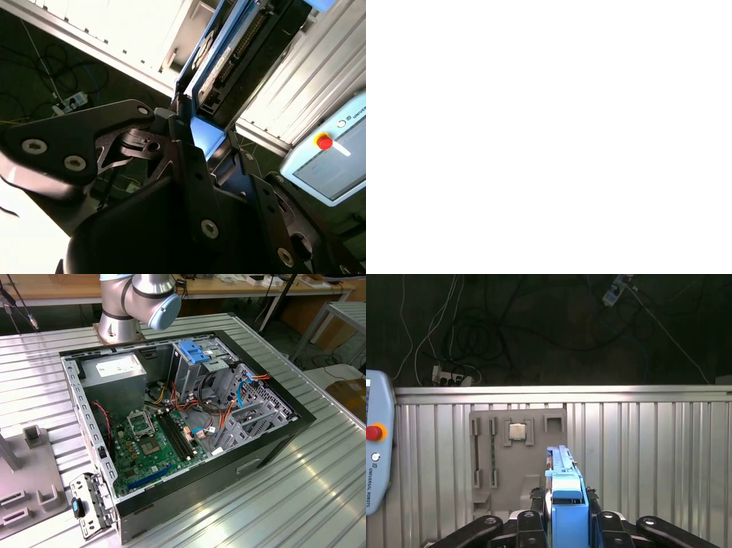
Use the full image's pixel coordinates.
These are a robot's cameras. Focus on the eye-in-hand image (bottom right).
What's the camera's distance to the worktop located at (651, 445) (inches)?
about 19.3 in

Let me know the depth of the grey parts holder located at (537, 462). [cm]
about 48.2 cm

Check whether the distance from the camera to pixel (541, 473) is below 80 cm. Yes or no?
yes

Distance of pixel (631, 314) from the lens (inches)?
about 50.7 in

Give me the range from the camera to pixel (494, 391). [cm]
about 48.2 cm

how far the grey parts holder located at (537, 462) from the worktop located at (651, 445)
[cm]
about 25.2 cm

